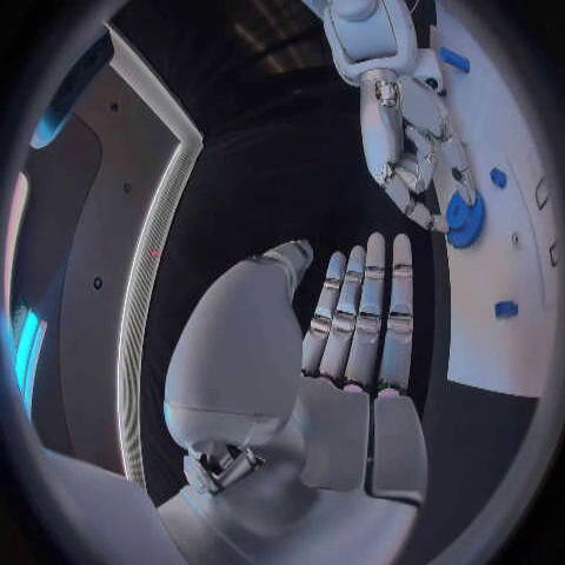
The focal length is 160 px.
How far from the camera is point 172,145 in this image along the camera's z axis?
0.941 meters

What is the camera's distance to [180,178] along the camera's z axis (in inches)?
39.77

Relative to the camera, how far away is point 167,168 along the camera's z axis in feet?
3.133

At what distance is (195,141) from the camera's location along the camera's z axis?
42.80 inches

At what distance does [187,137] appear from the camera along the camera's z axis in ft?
3.371

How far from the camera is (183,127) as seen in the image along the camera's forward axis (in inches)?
38.34

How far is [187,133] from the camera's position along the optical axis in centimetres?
102.0

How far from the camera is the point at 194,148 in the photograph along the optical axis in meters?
1.082
